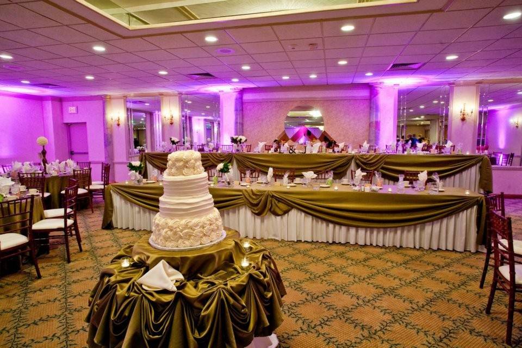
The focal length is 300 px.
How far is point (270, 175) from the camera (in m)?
5.406
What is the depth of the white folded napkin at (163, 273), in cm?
185.4
